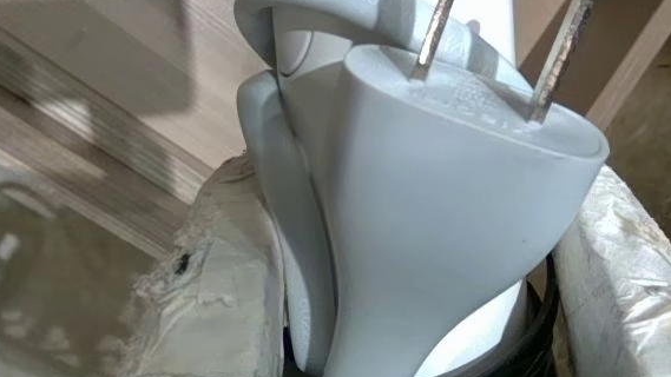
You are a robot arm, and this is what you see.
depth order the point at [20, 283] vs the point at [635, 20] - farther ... The point at [20, 283]
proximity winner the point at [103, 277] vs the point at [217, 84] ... The point at [217, 84]
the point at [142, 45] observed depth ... 506 mm
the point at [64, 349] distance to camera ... 742 mm
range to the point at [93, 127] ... 492 mm
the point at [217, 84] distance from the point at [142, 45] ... 55 mm
